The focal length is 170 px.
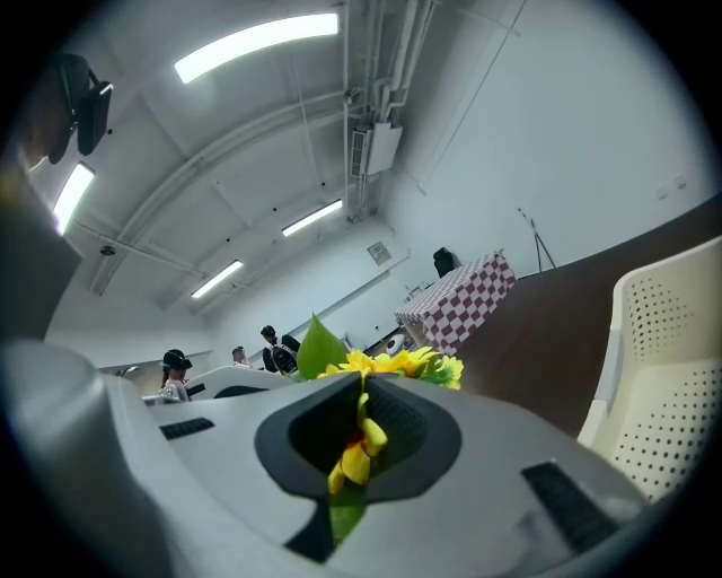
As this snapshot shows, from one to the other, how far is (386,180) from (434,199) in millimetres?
1249

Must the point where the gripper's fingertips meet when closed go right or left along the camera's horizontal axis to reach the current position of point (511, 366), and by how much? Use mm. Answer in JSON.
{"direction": "right", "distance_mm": 309}

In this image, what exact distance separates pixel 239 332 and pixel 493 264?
4827mm

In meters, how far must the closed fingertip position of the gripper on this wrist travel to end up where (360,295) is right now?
3.930

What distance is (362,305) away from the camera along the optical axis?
4010 mm

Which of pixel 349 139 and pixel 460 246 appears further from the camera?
pixel 460 246

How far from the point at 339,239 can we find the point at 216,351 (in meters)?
4.234

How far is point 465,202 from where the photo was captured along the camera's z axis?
6.688ft

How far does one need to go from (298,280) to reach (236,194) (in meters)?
2.272

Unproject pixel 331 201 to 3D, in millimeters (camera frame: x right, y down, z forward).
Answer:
(-642, -1772, 3278)

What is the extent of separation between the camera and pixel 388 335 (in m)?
3.984

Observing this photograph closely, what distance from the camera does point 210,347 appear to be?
3.352 meters

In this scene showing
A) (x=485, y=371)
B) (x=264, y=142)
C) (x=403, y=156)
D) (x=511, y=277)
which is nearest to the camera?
(x=485, y=371)

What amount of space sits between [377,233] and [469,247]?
2401 millimetres

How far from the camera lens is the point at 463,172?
1.769 metres

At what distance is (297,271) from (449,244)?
130.59 inches

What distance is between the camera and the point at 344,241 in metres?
4.152

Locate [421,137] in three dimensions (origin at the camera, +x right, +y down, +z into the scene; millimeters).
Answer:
(838, -2135, 1893)

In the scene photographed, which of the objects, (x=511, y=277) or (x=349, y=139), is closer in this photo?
(x=511, y=277)

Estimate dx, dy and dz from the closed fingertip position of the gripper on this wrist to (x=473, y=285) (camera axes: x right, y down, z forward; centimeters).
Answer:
(83.8, -7.1, 104.4)

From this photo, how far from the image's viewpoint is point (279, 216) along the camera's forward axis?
113.76 inches

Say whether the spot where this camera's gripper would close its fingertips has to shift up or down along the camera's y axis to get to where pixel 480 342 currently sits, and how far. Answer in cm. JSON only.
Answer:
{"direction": "down", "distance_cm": 10.5}

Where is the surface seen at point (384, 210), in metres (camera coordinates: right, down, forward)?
(0.539, -1.899, 3.992)

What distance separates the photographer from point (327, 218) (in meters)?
3.659

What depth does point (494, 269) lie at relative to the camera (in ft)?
3.863

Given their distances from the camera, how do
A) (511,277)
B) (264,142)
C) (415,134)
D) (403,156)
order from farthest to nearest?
1. (403,156)
2. (415,134)
3. (264,142)
4. (511,277)
